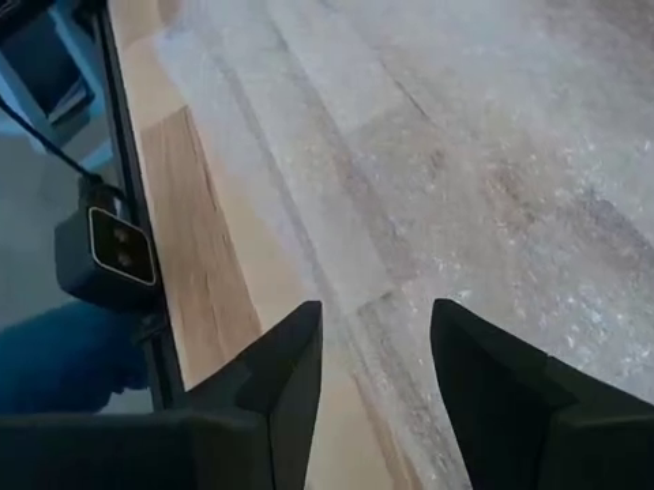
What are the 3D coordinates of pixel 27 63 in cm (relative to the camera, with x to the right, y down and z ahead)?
(-62.4, -38.0, 94.0)

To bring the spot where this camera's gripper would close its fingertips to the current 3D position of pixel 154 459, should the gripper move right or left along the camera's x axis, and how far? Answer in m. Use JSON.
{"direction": "left", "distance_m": 0.028}

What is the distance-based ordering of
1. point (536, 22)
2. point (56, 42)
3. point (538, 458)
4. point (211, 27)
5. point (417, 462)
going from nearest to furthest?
point (538, 458) → point (417, 462) → point (536, 22) → point (211, 27) → point (56, 42)

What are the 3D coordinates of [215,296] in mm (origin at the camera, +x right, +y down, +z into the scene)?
(-63, 29, 255)

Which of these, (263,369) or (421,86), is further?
(421,86)

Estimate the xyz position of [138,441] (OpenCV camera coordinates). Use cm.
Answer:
(-1.4, 1.5, 3.4)

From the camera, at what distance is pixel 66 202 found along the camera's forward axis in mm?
1739

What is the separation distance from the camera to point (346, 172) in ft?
0.842

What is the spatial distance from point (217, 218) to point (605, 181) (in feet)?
0.701

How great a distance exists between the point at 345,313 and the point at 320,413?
48 millimetres

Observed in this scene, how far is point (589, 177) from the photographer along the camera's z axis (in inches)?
7.90

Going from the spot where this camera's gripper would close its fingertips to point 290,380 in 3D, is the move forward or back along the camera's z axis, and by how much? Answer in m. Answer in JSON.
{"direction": "back", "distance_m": 0.043}

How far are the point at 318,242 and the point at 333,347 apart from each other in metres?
0.059

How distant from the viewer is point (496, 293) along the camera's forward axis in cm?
19.5

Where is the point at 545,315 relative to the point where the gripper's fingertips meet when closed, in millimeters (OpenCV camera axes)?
(78, 11, 75)

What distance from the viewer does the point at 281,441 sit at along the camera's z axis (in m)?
0.061

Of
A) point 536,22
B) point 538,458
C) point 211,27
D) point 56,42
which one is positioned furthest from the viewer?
point 56,42

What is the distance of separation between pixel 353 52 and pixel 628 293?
0.220 metres

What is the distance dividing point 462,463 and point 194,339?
0.152m

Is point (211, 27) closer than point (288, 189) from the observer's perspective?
No

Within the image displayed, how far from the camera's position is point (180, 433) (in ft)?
0.111

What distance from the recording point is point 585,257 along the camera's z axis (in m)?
0.187

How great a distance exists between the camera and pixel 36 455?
1.37 inches

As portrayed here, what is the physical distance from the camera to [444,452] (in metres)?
0.176

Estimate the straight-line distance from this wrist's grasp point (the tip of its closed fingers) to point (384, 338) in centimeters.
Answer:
10.2

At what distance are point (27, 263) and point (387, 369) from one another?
72.87 inches
